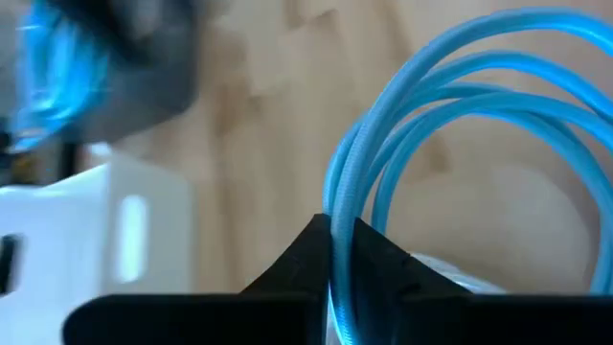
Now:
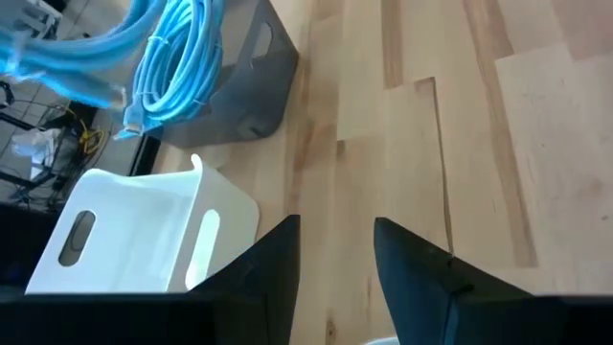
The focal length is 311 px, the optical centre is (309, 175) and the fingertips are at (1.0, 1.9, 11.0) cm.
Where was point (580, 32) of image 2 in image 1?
out of view
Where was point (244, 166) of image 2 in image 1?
[169, 146]
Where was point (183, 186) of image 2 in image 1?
[106, 182]
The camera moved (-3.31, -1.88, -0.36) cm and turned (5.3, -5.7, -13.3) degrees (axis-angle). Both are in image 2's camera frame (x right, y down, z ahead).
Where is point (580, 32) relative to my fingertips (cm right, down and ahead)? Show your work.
In image 1: out of view, so can't triangulate
Depth by eye ≈ 21.3 cm
Right of the camera ≈ 18.8 cm
Down from the camera ≈ -9.9 cm
From the fingertips = (right, down, depth) - fingertips = (18.8, -9.9, 21.3) - (1.0, 1.9, 11.0) = (17.8, -11.8, 10.3) cm
If I closed now, would that point be between the fingertips? no
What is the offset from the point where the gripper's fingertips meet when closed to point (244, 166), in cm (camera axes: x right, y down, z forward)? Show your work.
In image 1: (169, 146)
Lens distortion: small
Without the rotation = (169, 146) rotated by (-5.3, 5.7, 13.3) degrees = (212, 149)
Shift in x = 212 - 244 = -32 px
Pixels from centre = 212 - 309 = -97 px
Depth = (focal length · move right - pixels from centre · move ahead) / shift = (311 · (-3.31) - (-97) · (-0.36)) / (-32) = (-1029.41 - 34.92) / (-32) = -1064.33 / (-32) = 33.3 cm
Right of the camera = (x - centre x) · depth / focal length = (244 - 309) · 33.3 / 311 = -7.0 cm
Down from the camera = (y - centre y) · depth / focal length = (166 - 175) · 33.3 / 311 = -1.0 cm
From the fingertips = (right, down, depth) - fingertips = (-7.0, -1.0, 33.3) - (1.0, 1.9, 11.0) = (-8.0, -2.9, 22.3) cm
If I closed now, would that point be between the fingertips? no
